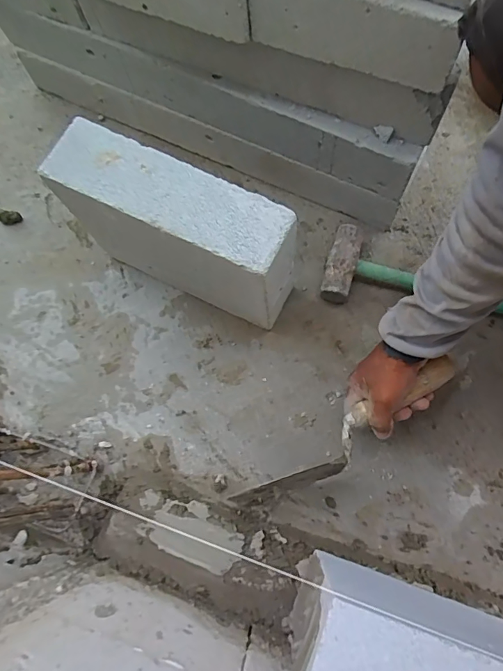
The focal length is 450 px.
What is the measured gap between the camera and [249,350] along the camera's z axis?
0.611 m

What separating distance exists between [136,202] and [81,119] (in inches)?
4.59

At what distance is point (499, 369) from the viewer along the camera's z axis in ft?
1.904

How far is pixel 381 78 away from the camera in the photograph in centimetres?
44.1

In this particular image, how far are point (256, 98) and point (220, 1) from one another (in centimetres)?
12.3

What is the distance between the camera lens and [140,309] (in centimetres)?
64.5

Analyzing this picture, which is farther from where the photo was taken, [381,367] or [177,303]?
[177,303]

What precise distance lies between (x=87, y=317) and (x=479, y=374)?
54.3 centimetres

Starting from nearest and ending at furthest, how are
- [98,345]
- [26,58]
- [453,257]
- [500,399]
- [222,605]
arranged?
[453,257] → [222,605] → [500,399] → [98,345] → [26,58]

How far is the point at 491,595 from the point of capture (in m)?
0.504

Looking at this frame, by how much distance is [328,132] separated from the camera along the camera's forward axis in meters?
0.523

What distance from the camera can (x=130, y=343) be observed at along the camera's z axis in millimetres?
633

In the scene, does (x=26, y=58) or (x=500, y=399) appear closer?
(x=500, y=399)

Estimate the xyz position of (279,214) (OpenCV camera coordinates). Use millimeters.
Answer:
(30, -116, 438)

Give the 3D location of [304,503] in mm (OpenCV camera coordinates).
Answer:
(69, 209, 552)

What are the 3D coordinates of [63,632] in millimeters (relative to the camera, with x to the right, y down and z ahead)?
(-139, 225, 350)

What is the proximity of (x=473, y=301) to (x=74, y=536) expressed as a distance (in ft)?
1.703

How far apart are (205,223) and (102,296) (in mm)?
276

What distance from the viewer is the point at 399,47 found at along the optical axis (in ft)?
1.317

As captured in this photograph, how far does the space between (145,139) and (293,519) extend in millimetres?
612

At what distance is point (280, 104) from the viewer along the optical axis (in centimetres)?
53.4

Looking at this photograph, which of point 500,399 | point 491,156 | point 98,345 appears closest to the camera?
point 491,156

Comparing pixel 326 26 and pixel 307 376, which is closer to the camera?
pixel 326 26
